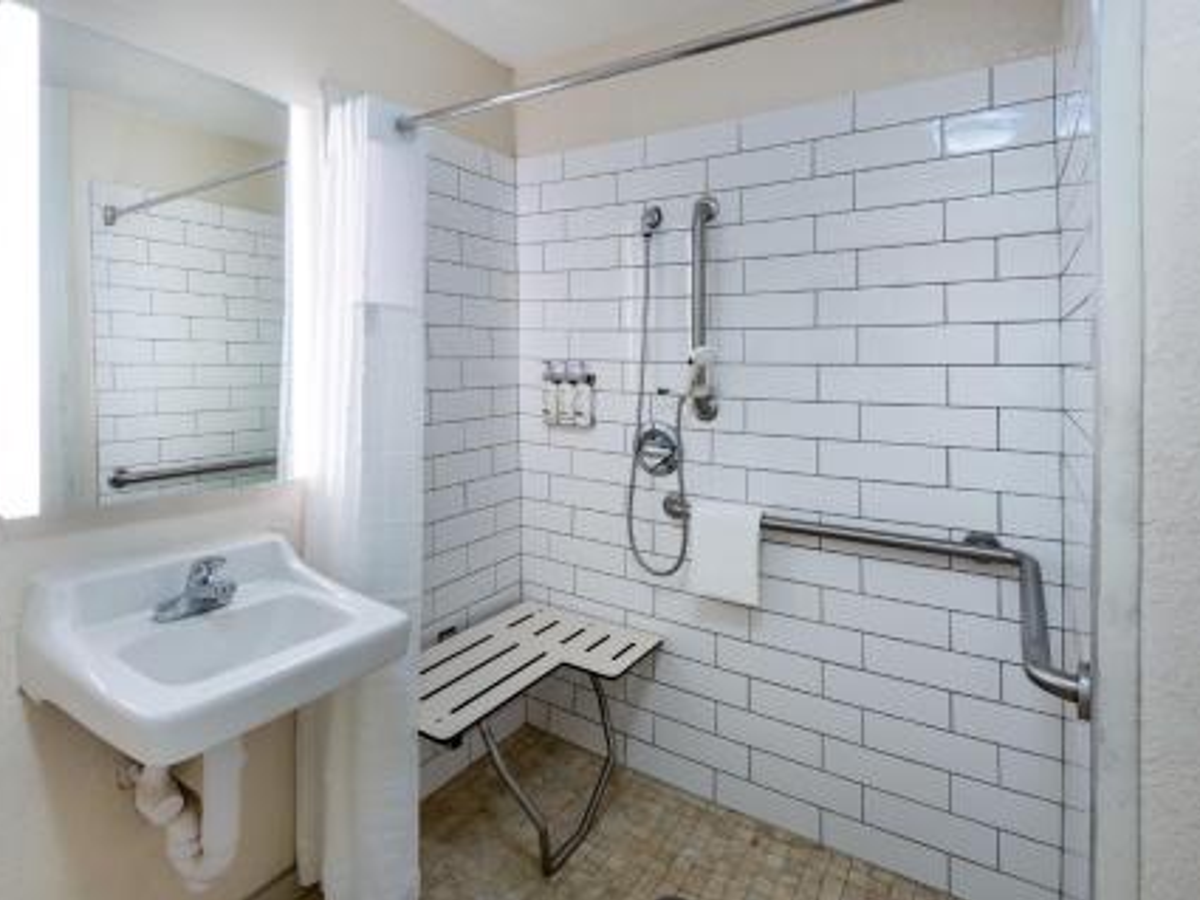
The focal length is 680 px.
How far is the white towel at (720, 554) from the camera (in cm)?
185.2
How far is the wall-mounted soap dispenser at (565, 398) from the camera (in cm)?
214.6
